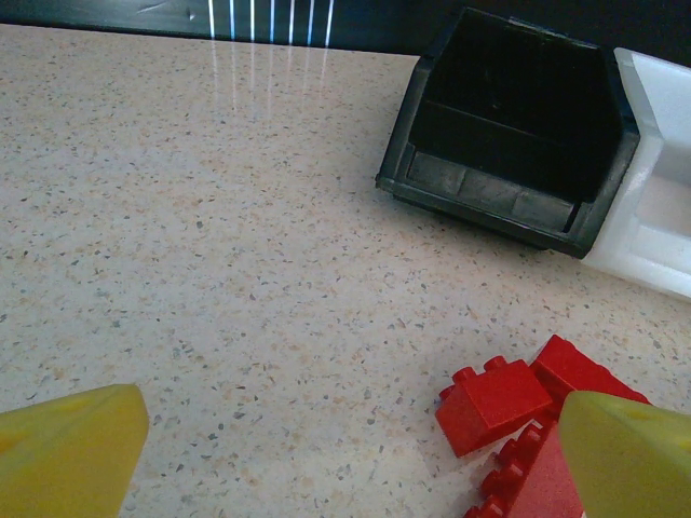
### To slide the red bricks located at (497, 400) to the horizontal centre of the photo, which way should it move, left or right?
left

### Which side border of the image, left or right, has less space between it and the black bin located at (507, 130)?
right

